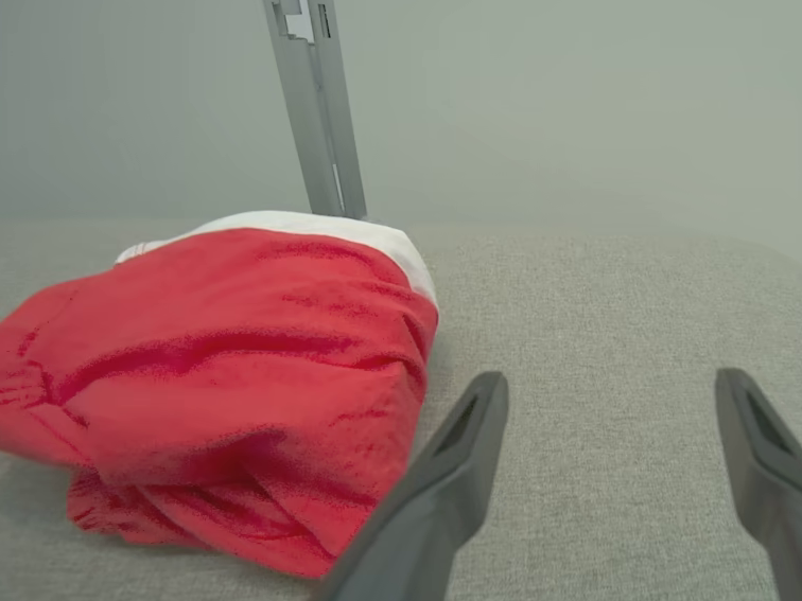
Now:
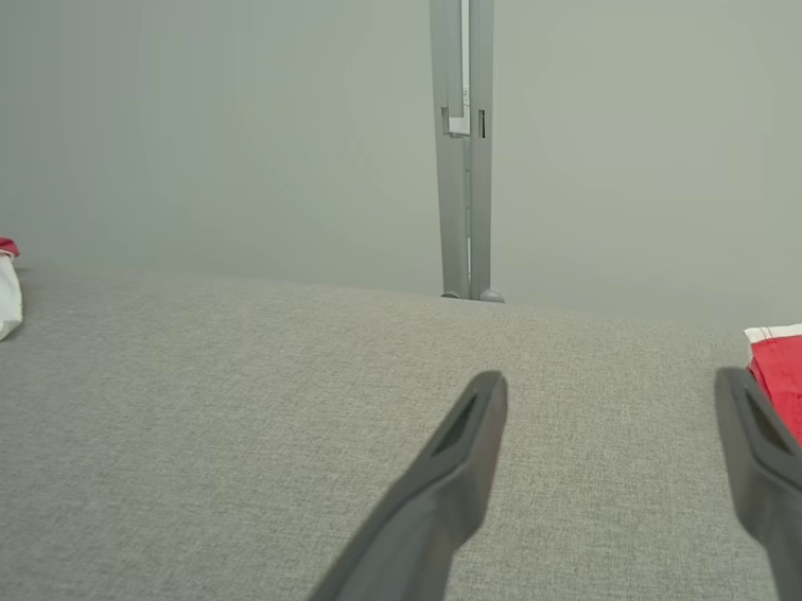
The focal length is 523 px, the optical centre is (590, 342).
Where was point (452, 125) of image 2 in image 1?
[291, 26]
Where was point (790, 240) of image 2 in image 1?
[682, 136]
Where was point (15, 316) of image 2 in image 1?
out of view
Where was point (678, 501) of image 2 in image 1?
[526, 402]
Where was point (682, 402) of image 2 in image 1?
[545, 302]
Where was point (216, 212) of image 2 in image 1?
[29, 154]
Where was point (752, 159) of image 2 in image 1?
[634, 47]
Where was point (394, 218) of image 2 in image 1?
[241, 142]
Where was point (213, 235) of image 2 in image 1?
[32, 182]
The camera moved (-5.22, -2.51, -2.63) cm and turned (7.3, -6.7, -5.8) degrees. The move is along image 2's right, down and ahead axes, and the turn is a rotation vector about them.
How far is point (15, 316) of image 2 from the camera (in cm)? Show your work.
Match in image 1: out of view, so can't triangulate
Depth ≈ 34.0 cm
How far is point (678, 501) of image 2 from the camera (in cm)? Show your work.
Match in image 1: (526, 402)
Lens distortion: small
With the camera's turn undone = (526, 402) rotated by (-7.3, 6.7, 5.8) degrees = (578, 466)
Disparity in x = 578 − 678 = -100 px
Pixels from centre = 578 − 590 = -12 px
Depth = (focal length × move right − pixels from centre × move ahead) ÷ disparity = (523 × (-5.22) − (-12) × (-2.63)) ÷ (-100) = (-2730.06 − 31.56) ÷ (-100) = -2761.62 ÷ (-100) = 27.6 cm
